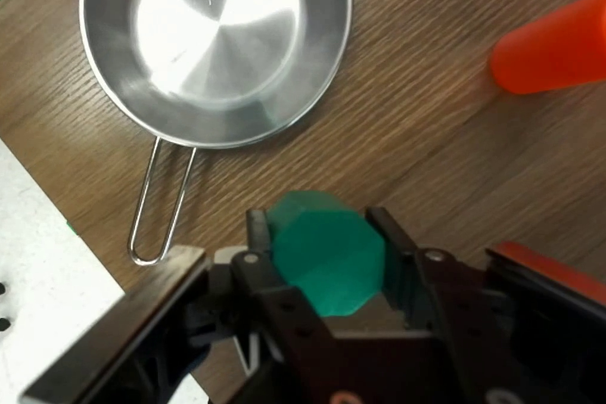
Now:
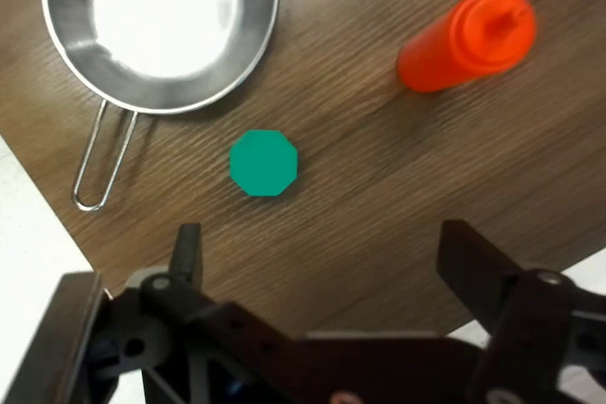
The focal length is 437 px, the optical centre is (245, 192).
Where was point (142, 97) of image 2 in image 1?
[199, 130]
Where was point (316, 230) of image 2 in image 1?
hidden
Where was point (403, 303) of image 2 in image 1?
hidden
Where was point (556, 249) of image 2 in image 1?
out of view
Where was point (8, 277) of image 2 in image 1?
[37, 315]
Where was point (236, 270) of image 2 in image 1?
hidden
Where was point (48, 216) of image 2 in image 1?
[72, 249]
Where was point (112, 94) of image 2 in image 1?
[166, 131]
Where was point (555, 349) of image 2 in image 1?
on the gripper
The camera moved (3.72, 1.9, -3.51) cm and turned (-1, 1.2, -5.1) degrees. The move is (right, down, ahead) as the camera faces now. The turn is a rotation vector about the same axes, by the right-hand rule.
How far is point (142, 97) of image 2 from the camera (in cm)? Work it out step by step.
Same point in image 1: (199, 130)
Lens distortion: small
With the camera's turn undone = (199, 130) rotated by (1, -1.2, 5.1) degrees = (196, 118)
Disparity in x = 196 - 142 = 54 px
Pixels from centre = 196 - 245 = -49 px
Depth = (focal length × move right - pixels from centre × move ahead) / disparity = (437 × 3.72 - (-49) × (-3.51)) / 54 = (1625.64 - 171.99) / 54 = 1453.65 / 54 = 26.9 cm
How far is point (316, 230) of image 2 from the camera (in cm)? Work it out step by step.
Same point in image 1: hidden, so can't triangulate
Depth ≈ 28.9 cm
